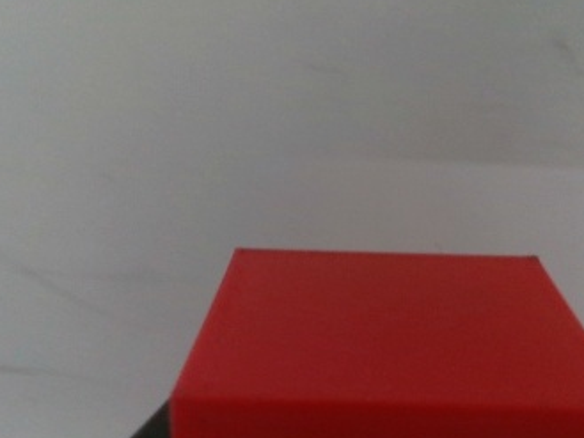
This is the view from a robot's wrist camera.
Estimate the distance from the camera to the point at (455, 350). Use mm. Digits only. 92
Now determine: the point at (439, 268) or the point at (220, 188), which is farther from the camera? point at (220, 188)
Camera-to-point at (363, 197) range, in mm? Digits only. 195
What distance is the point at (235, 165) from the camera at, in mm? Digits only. 195
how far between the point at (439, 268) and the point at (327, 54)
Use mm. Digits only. 87
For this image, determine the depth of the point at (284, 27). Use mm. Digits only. 191
